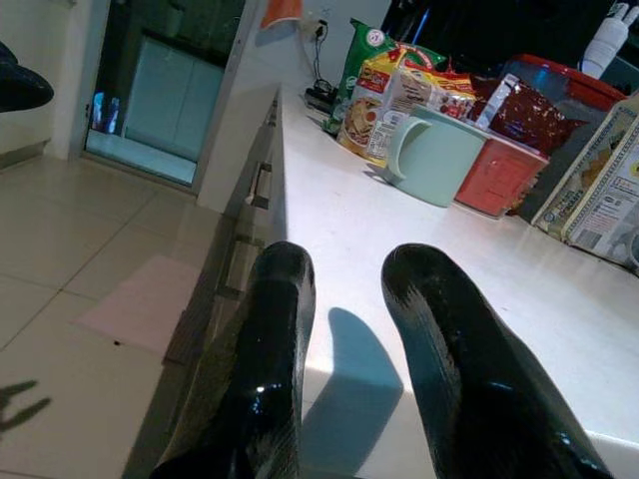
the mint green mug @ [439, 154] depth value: 38.8 centimeters
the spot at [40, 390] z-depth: 86.3 centimeters
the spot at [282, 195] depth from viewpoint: 26.9 centimeters
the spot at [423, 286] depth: 8.1 centimeters
